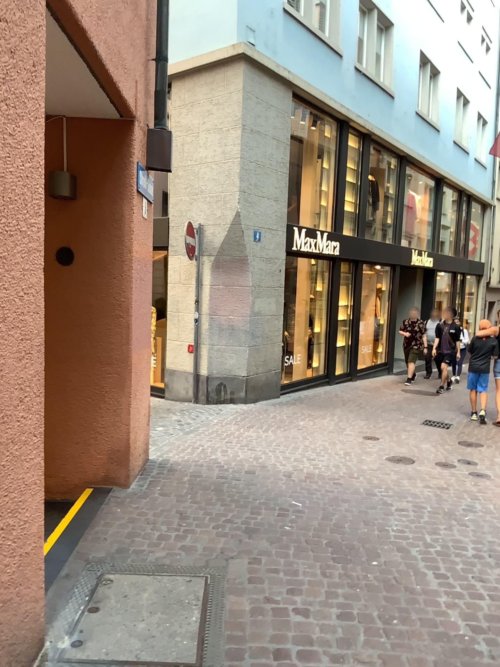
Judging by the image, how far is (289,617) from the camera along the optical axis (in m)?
2.56

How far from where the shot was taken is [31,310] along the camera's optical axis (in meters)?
1.93

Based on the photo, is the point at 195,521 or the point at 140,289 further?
the point at 140,289

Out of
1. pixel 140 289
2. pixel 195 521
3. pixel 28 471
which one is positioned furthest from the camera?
pixel 140 289

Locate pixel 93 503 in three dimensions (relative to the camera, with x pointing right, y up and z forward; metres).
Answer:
(-1.08, -1.23, 3.85)

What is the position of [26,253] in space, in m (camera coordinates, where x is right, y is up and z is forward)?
(-0.76, 0.25, 1.89)

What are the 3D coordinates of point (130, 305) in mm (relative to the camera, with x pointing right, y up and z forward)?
(-927, 166, 4332)

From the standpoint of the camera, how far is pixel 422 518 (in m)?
3.90

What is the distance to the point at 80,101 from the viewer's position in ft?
11.7

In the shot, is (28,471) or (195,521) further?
(195,521)

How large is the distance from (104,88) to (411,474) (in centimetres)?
393

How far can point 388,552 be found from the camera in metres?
3.31

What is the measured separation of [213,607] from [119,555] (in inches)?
28.7

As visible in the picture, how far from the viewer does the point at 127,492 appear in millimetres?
4117

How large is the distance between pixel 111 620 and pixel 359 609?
1.15 meters

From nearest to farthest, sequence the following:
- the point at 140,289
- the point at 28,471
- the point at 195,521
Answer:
the point at 28,471
the point at 195,521
the point at 140,289

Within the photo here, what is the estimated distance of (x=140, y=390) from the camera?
187 inches

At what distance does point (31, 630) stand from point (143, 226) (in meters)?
3.01

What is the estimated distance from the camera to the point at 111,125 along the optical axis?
4.02 metres

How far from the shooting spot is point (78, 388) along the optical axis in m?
4.14

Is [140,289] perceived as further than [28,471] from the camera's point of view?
Yes

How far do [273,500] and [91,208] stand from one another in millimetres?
2532

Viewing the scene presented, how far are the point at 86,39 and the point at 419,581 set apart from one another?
10.7 feet
